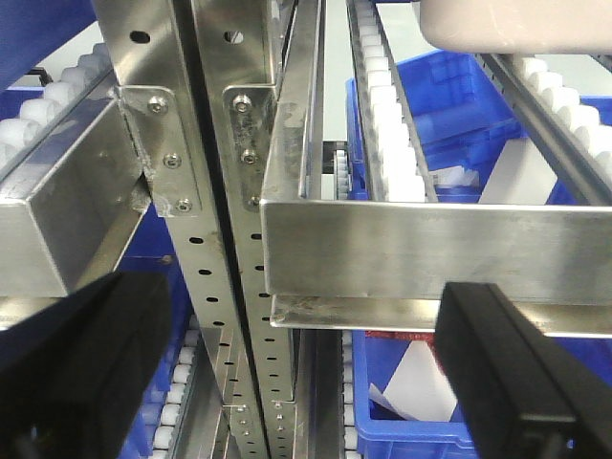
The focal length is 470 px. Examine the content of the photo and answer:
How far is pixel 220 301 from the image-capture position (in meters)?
0.519

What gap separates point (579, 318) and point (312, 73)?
0.251 metres

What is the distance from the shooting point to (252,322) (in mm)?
562

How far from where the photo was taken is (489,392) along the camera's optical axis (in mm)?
84

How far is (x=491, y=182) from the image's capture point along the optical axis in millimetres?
951

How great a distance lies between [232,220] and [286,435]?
548 millimetres

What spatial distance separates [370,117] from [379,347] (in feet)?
1.541

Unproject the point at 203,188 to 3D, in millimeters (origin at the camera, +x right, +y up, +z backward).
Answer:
(-80, 16, -393)

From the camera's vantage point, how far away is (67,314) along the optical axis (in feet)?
0.293

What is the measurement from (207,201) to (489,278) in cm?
23.6

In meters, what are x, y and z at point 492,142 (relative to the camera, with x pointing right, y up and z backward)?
(0.380, 0.127, -0.929)

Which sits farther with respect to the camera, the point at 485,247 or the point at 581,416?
the point at 485,247

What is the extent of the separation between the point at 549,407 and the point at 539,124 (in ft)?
1.255

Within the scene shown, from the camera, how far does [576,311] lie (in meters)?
0.300

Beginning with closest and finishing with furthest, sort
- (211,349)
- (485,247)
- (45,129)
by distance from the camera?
(485,247) → (45,129) → (211,349)

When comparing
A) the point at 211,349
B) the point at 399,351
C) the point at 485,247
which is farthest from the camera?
the point at 399,351

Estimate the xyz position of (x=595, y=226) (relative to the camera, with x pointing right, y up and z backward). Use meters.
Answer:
(0.148, -0.009, -0.237)

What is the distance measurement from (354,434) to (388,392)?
0.123 m

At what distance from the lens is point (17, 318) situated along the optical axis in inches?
11.62

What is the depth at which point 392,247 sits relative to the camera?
0.252 meters

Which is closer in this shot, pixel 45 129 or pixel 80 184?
pixel 80 184

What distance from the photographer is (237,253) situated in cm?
46.0

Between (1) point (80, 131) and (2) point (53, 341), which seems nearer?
(2) point (53, 341)
